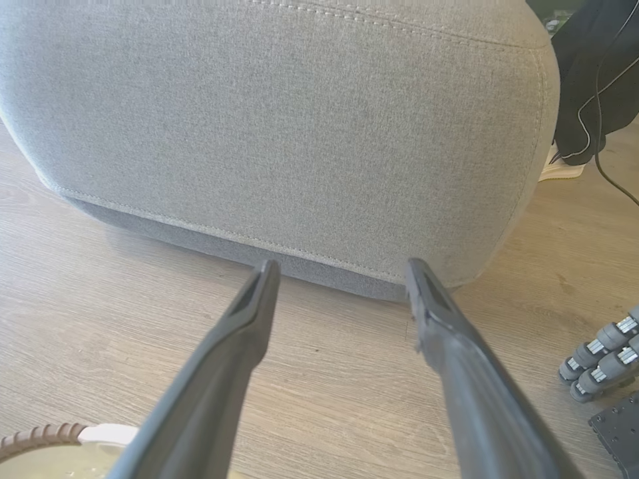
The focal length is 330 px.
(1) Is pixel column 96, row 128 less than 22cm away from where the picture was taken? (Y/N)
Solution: N
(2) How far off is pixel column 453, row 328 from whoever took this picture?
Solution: 7.4cm
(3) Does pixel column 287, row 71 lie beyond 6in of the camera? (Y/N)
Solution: Y
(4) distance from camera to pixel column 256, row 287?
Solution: 9.5cm
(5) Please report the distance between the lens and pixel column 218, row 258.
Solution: 49.1cm
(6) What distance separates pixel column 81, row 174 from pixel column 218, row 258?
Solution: 19.3cm
